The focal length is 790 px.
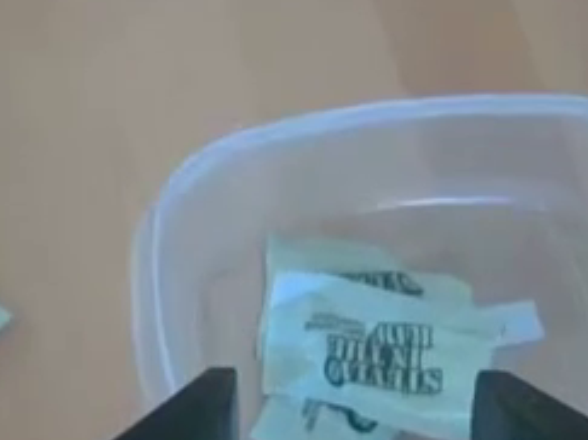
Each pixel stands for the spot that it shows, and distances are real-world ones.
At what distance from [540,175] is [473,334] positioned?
0.225 feet

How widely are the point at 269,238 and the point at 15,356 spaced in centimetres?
7.6

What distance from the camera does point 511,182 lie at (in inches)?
9.68

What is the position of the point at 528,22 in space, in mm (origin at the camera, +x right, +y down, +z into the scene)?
(78, -66, 272)

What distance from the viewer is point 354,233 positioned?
0.230m

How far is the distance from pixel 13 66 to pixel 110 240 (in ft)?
0.203

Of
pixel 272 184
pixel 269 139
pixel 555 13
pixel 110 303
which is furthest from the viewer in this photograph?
pixel 555 13

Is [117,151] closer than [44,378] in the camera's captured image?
No

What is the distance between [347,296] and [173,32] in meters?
0.101

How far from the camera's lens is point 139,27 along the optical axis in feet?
0.809

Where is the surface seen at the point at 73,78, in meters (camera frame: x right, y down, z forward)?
(-0.065, -0.041, 0.236)

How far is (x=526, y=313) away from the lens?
0.756ft

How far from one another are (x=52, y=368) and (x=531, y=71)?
0.177 m

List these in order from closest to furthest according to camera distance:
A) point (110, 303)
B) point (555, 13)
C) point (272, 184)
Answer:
1. point (110, 303)
2. point (272, 184)
3. point (555, 13)

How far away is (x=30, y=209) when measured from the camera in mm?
218

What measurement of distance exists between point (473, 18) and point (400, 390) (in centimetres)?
13.6

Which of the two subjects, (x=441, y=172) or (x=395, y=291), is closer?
(x=395, y=291)

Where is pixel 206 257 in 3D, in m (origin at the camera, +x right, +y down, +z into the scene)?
(-0.024, 0.011, 0.221)

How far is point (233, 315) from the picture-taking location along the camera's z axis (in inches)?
8.48

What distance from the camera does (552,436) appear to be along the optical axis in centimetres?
8.3

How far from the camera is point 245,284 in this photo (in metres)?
0.219

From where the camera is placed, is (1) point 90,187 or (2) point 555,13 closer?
(1) point 90,187

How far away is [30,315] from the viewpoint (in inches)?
8.13
